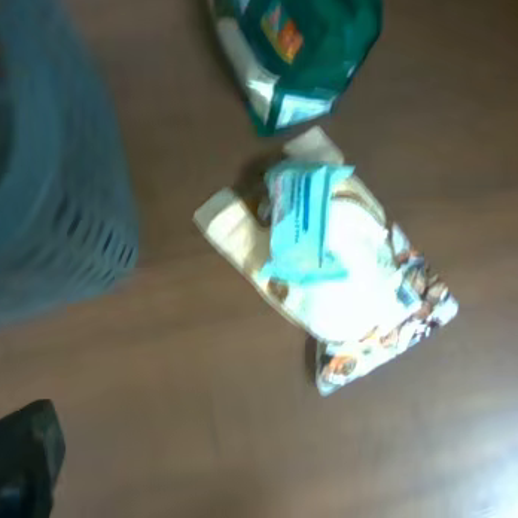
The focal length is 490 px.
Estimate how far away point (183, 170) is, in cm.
48.9
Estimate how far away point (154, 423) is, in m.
0.438
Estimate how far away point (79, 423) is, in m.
0.438
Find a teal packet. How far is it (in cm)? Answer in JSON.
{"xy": [302, 264], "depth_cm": 41.4}
